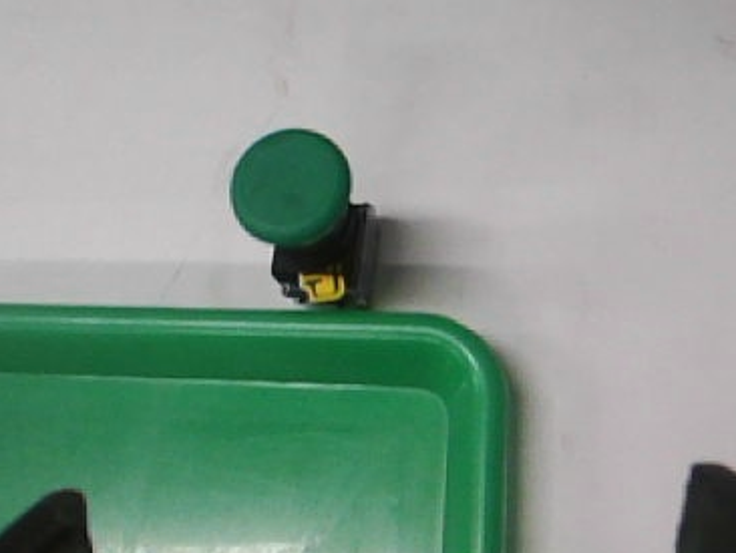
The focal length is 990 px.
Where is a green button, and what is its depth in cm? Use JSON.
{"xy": [290, 183], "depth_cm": 30.4}
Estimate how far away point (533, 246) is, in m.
0.367
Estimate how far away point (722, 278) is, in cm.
35.2
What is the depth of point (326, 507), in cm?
34.5
